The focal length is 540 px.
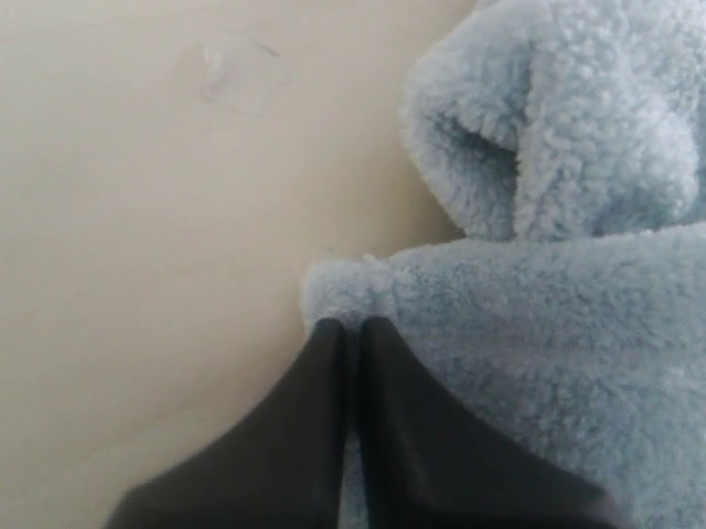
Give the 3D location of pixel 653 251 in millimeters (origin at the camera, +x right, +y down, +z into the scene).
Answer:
(51, 2, 93)

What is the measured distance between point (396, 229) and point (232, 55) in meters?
0.057

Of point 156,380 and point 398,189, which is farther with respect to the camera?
point 398,189

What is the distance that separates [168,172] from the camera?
4.66 inches

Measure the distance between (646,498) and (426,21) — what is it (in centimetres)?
12.4

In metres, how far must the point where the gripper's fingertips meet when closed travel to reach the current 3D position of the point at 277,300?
0.026

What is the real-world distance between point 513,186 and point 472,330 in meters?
0.030

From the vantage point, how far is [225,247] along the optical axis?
0.393 feet

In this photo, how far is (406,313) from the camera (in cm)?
11.3

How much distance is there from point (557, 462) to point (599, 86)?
67 millimetres

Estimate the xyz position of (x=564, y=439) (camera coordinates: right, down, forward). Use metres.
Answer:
(0.039, 0.036, 0.100)

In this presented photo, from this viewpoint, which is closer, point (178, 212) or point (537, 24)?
point (537, 24)

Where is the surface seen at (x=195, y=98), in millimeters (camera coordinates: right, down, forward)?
(-35, -32, 124)

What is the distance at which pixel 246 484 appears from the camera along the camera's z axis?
0.057 metres

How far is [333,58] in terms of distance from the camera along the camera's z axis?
0.139 metres

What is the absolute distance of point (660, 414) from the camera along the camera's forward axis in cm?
9.5

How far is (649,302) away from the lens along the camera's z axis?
9.2cm

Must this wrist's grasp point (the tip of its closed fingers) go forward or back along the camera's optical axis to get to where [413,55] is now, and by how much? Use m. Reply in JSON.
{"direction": "forward", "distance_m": 0.028}

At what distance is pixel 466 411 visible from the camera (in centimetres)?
7.9

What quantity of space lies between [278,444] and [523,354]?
55mm

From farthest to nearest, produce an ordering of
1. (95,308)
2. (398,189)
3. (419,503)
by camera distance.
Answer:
(398,189) > (95,308) > (419,503)

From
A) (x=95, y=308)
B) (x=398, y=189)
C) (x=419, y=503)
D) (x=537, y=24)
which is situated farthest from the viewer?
(x=398, y=189)

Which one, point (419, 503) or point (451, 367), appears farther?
point (451, 367)

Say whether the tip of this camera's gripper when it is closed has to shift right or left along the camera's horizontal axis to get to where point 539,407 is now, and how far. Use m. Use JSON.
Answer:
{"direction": "right", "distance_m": 0.033}

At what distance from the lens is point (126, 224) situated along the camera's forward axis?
4.46 inches

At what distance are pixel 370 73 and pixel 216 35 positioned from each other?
0.039 m

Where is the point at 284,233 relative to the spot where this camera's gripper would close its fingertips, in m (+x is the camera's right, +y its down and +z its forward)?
(-0.017, -0.033, 0.005)
